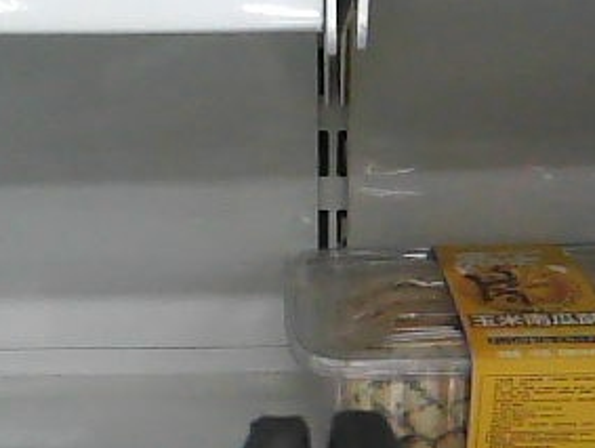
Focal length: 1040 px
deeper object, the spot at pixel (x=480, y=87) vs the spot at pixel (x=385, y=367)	the spot at pixel (x=480, y=87)
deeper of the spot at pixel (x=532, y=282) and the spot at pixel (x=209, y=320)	the spot at pixel (x=209, y=320)
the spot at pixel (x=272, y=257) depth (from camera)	24.8 in
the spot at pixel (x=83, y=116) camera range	23.9 in
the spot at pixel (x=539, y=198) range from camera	24.1 in
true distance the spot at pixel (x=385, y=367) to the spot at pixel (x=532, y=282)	4.3 in
